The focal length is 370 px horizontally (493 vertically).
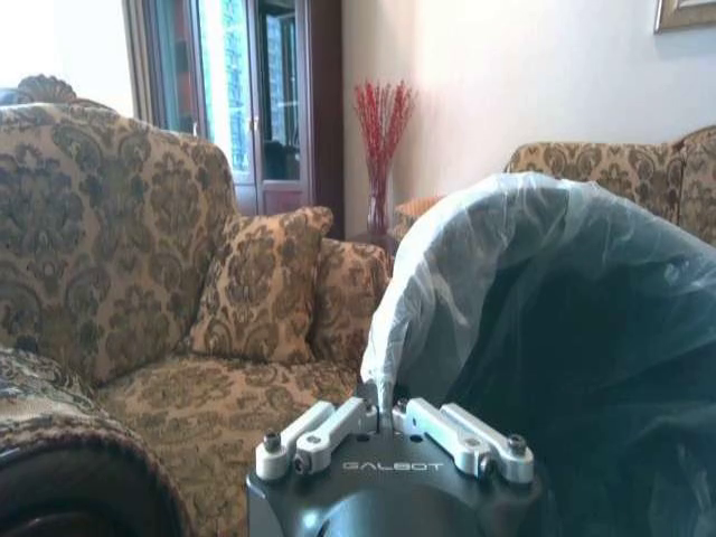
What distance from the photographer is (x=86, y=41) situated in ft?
8.336

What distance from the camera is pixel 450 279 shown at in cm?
22.0

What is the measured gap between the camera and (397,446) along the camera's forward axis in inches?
5.42

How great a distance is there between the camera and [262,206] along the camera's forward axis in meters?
2.409

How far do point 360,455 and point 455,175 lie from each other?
7.509ft

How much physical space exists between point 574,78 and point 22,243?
234.7 cm

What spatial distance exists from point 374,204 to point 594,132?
1258mm

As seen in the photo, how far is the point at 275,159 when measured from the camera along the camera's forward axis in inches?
95.80

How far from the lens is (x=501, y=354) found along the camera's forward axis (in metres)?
0.255

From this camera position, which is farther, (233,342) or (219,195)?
(219,195)

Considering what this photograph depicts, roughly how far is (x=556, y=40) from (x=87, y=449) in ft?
7.704

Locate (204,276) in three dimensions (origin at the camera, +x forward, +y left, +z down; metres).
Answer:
(1.200, 0.523, 0.016)

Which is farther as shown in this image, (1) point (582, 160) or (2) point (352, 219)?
(2) point (352, 219)

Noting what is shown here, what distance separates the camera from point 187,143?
122.5 centimetres

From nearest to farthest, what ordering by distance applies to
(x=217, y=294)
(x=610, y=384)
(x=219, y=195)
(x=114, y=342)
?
(x=610, y=384)
(x=114, y=342)
(x=217, y=294)
(x=219, y=195)

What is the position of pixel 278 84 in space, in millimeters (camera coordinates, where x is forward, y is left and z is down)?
(2358, 548, -907)

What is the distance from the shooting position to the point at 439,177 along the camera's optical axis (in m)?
2.334

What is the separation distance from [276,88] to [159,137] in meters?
1.360

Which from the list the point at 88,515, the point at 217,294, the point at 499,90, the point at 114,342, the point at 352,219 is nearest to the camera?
the point at 88,515

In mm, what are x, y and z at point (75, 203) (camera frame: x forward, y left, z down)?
(909, 722, -127)

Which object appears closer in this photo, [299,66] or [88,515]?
[88,515]

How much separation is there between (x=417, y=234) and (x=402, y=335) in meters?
0.061

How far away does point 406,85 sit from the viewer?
2.355 metres
